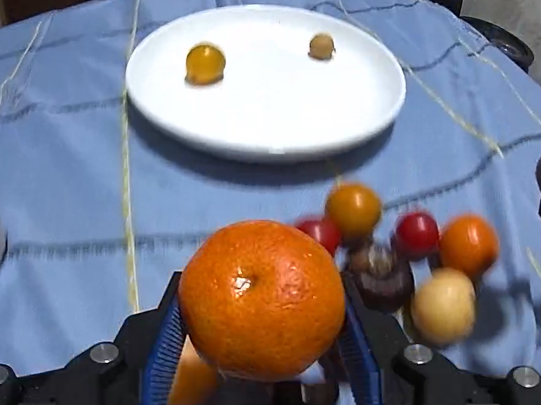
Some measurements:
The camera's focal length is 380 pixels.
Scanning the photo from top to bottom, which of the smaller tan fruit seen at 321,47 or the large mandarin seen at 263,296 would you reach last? The large mandarin
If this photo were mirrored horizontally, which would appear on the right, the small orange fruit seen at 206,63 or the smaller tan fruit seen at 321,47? The small orange fruit
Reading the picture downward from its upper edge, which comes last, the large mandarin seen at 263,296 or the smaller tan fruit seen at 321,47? The large mandarin
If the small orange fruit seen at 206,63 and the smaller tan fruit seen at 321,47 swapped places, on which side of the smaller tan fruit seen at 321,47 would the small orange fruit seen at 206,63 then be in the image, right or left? Right
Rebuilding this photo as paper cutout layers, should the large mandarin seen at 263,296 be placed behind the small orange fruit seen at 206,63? No
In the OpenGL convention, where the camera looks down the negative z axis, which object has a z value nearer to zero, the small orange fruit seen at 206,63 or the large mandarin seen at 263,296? The large mandarin
